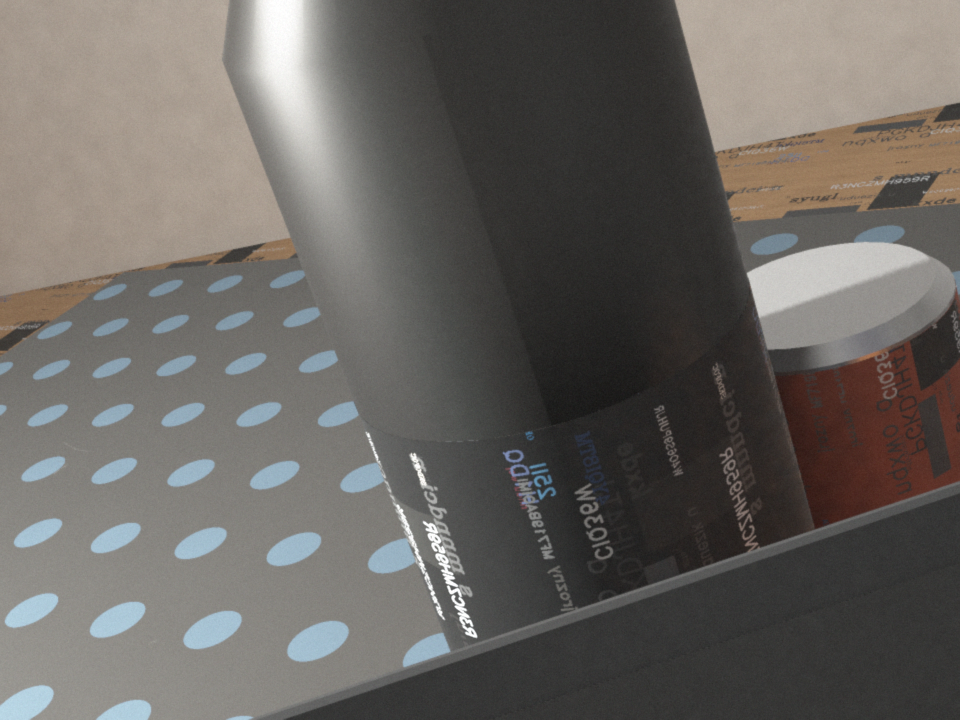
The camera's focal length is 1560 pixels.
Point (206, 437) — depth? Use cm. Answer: 75.2
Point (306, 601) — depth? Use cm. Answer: 58.2
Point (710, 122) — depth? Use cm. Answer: 302.0
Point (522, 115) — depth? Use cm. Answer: 27.2
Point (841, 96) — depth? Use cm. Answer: 292.3
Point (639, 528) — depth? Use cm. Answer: 30.5
